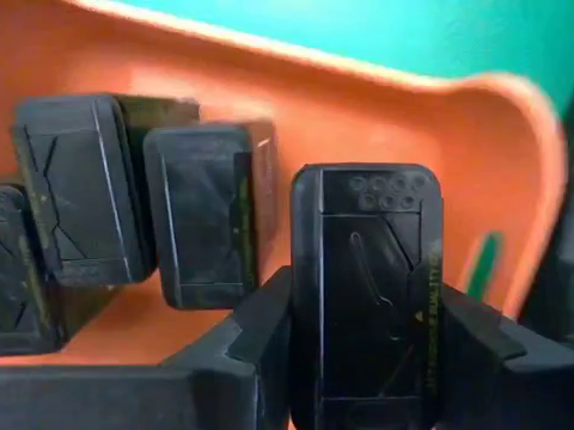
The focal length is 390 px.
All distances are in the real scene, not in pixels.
[request] For the log: distance between point [221, 219] and point [61, 315]? Round it. Spell it out.
[reply] three inches
[request] What's the distance from my viewpoint to point [87, 282]? Round it. Spell it out.
[reply] five inches
[request] Which of these two is further from the camera: point [42, 57], point [61, 315]?
[reply] point [42, 57]
[request] What's the z-distance of point [184, 86] from the camera? Round it. Spell it out.
[reply] seven inches
[request] From where this photo was taken, how far away is point [221, 219]? Round it. Spell it out.
[reply] four inches
[request] Tell me whether point [379, 264] is closer to the camera than point [284, 43].
[reply] yes
